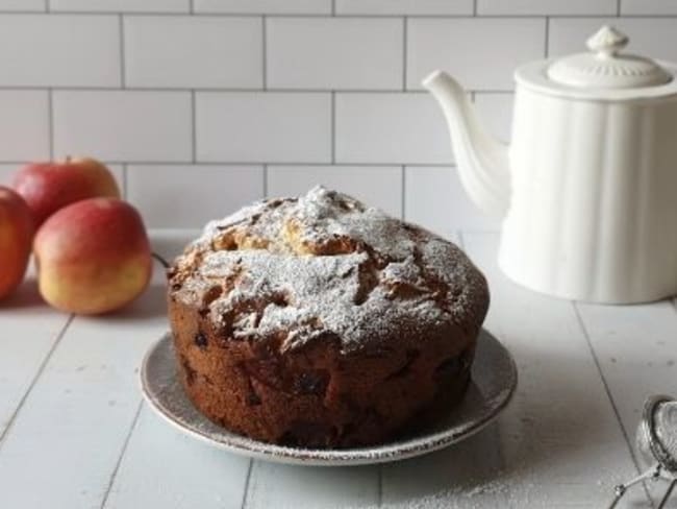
Prompt: distance from the teapot lid at column 607, row 65 to the cake at column 324, row 321?
Response: 0.3 m or so.

Prompt: Can you measure the red apple at column 93, row 257 to the ceramic plate at column 406, row 446?
Response: Somewhere around 0.3 m.

Prompt: Ranking the teapot lid at column 607, row 65 and the cake at column 324, row 321 by distance from the camera, which comes out farther?
Response: The teapot lid is the farther one.

Prompt: Is the spot at pixel column 556, row 88 in excess of 0.6 m from the lens?
Response: Yes

Prompt: For the spot at pixel column 225, row 190 and the spot at pixel column 607, row 422, how much farther from the camera is the first?
Response: Just about 0.3 m.

